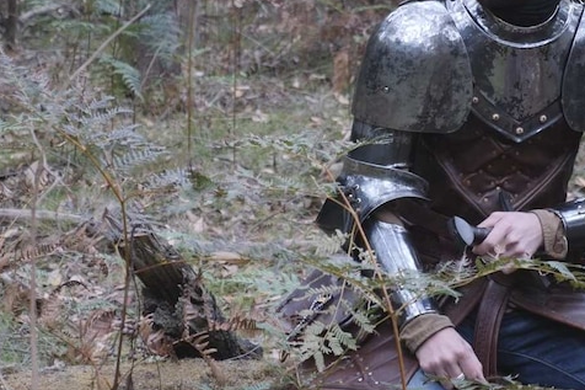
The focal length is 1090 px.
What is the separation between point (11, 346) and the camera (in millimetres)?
3601

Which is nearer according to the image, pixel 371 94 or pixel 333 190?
pixel 333 190

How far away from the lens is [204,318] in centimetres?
322

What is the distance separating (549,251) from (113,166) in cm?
120

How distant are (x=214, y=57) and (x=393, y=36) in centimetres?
474

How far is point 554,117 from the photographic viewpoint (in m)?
3.05

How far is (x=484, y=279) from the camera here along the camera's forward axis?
2.96m

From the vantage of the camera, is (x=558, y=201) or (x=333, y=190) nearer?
(x=333, y=190)

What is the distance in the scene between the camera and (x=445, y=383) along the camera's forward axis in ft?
8.37

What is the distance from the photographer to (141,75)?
21.9 ft

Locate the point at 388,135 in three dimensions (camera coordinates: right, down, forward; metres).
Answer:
(0.26, -0.16, 2.94)

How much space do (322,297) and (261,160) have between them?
3032 mm

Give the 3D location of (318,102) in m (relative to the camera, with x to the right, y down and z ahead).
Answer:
(0.17, -0.60, 7.12)

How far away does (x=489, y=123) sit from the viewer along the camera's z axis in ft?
9.88

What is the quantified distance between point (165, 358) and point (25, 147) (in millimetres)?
813

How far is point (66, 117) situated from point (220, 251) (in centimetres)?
50

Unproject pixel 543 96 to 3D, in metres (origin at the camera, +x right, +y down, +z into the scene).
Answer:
(0.71, -0.28, 3.03)

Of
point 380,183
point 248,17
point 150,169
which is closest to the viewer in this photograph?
point 380,183

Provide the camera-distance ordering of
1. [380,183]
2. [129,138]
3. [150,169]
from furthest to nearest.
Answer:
[150,169] > [380,183] > [129,138]

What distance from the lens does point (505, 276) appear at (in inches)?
115

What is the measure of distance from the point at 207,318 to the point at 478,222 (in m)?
0.84

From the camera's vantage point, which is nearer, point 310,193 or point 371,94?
point 310,193

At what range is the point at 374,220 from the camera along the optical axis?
2.90 m
